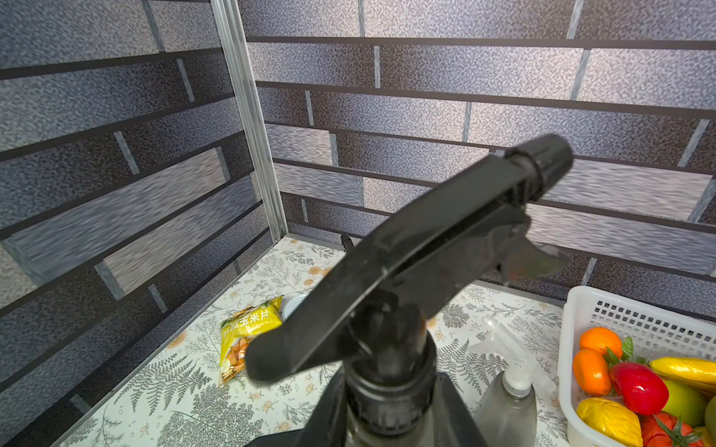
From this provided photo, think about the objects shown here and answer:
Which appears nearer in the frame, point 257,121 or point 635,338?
point 635,338

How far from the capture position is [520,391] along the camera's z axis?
1.055ft

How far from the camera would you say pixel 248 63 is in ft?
2.287

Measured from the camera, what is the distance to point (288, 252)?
81.9 cm

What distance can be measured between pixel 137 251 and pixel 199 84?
0.327m

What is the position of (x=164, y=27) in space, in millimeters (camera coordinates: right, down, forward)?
(-338, -323, 555)

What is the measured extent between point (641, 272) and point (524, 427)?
442 mm

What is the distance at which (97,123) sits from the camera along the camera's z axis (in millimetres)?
498

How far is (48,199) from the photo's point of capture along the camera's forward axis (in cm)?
46.4

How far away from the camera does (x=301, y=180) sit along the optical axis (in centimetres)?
80.8

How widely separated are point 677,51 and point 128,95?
2.809 feet

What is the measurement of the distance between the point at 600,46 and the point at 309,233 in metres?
0.754

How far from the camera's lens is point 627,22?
39.4 cm

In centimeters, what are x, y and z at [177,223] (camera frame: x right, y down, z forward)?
(-36.8, 0.0, 64.6)

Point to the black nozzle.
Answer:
[416, 248]

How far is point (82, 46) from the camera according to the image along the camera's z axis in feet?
1.530

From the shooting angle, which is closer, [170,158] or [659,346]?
[659,346]

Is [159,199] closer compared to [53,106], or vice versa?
[53,106]
